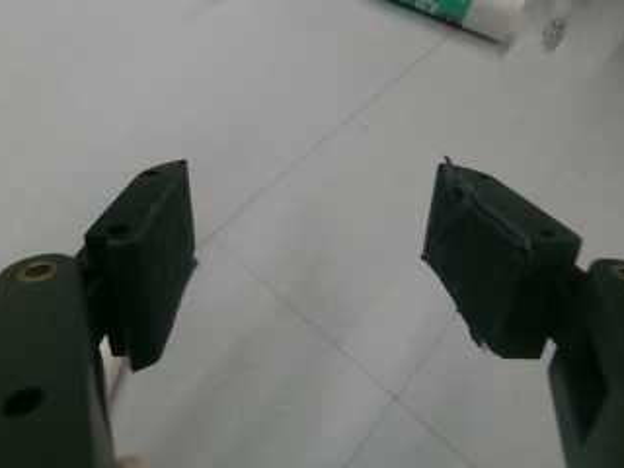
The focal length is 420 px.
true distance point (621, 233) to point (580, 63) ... 0.12 m
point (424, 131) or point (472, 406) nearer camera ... Point (472, 406)
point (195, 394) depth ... 0.14 m
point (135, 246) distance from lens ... 0.08 m
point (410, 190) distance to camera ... 0.19 m
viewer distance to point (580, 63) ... 0.25 m
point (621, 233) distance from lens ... 0.19 m
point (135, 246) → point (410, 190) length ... 0.14 m
